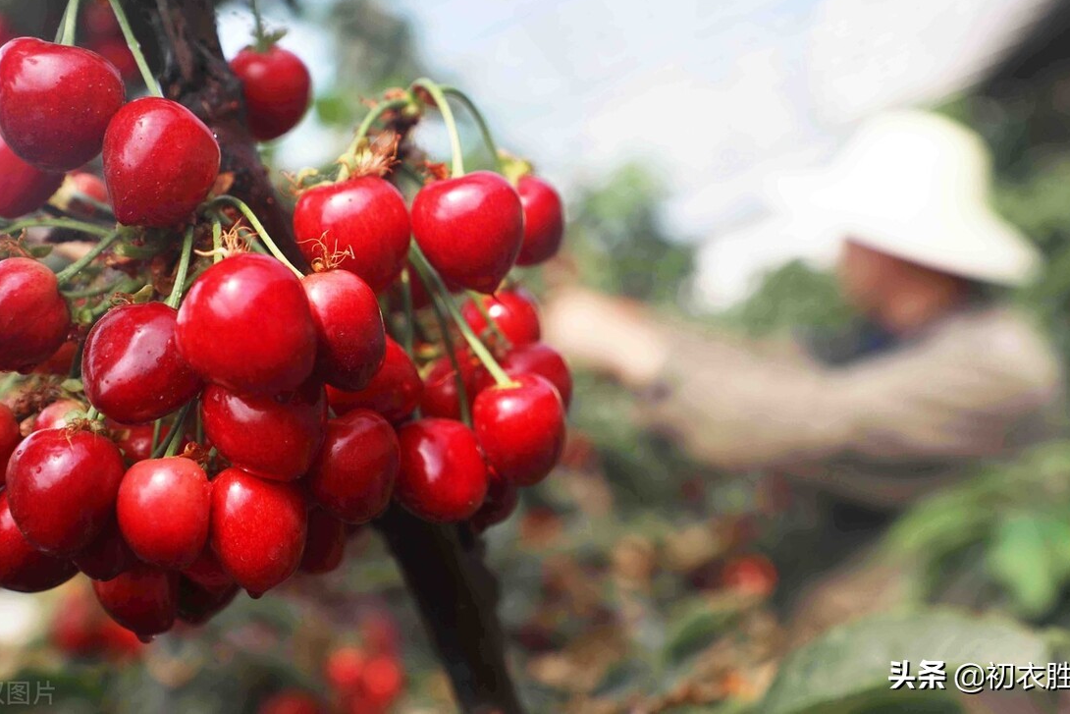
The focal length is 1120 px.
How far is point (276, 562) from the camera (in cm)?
19.8
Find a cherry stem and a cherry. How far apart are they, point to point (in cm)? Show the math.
Cherry stem: pixel (126, 28), depth ≈ 20.5 cm
Cherry: pixel (248, 326), depth ≈ 19.0 cm
Gap in the image plane ≈ 6.0 cm
Depth gap = 20.5 - 19.0 = 1.5 cm
Straight-line distance = √(gap in the image plane² + depth gap²) = √(6.0² + 1.5²) = 6.2 cm
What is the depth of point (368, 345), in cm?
19.7
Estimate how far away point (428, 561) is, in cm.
23.2
